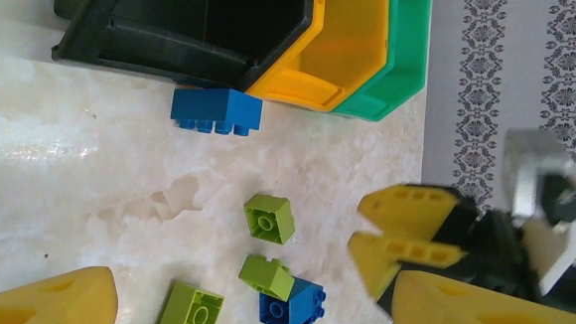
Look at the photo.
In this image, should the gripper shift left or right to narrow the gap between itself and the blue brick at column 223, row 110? left
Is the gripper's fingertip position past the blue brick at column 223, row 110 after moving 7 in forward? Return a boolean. True
